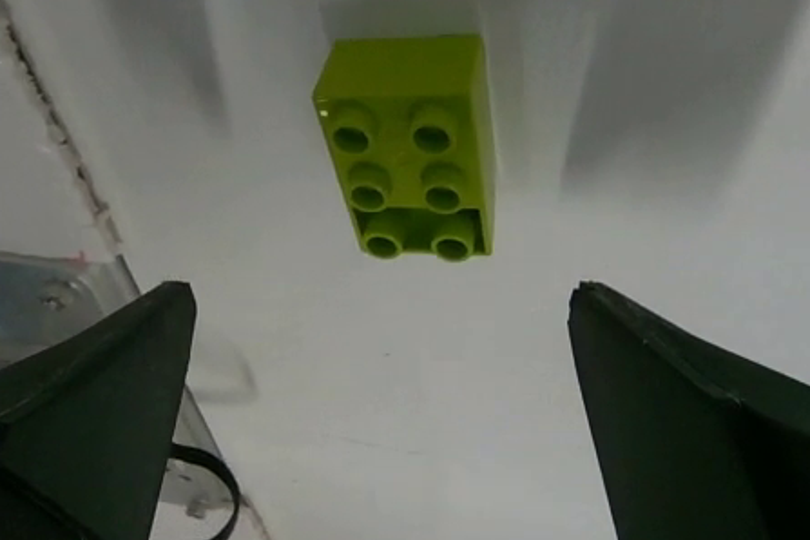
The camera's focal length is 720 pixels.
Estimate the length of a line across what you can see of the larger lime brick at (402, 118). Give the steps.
Real size ~ 4.8 cm
Endpoints: (399, 38), (409, 251)
Size in the image = sqrt((409 - 399)**2 + (251 - 38)**2) = 213 px
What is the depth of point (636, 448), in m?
0.11
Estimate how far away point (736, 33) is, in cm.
13.1
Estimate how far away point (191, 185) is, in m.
0.19
